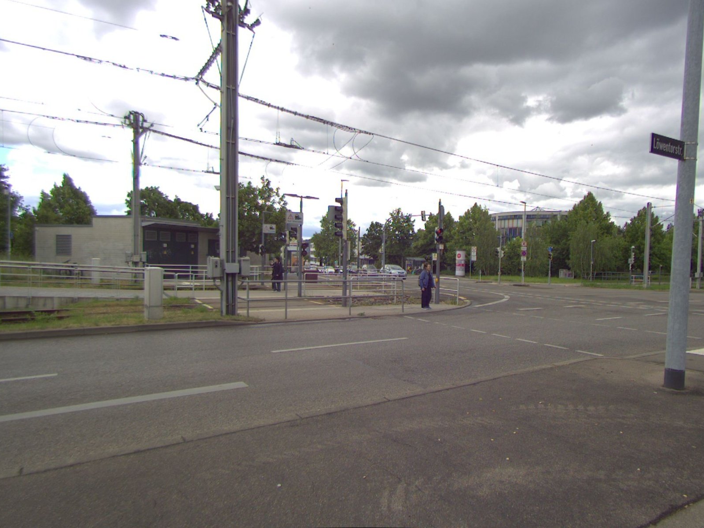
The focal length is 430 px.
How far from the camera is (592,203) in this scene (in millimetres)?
65004

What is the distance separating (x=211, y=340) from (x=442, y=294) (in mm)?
14491

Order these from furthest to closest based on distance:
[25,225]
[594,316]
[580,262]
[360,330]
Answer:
[580,262]
[25,225]
[594,316]
[360,330]

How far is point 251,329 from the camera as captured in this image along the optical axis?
30.5 feet

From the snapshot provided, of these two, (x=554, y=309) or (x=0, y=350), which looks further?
(x=554, y=309)

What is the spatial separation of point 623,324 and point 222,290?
1038cm

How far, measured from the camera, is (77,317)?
9.89 meters

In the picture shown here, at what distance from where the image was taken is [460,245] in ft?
212

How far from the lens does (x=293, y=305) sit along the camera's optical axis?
14175 mm

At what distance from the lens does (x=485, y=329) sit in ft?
32.5

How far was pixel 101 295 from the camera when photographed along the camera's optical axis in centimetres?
1482

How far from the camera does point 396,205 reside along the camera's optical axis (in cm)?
7695

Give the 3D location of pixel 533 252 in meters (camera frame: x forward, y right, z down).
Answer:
(55.27, 23.51, -1.42)

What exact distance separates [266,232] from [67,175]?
80.4 ft

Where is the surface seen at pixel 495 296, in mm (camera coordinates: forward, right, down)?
(20163, 6768, 1476)

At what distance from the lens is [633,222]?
214 feet

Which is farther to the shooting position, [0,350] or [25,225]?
[25,225]

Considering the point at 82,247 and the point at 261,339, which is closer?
the point at 261,339

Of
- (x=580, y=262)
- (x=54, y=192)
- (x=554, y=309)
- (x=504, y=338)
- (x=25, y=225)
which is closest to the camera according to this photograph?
(x=504, y=338)

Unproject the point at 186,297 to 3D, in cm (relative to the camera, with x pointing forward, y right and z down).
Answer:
(1576, -592, 116)

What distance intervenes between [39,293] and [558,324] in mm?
15425

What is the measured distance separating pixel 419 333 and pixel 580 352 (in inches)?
120

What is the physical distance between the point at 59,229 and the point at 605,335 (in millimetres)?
31763
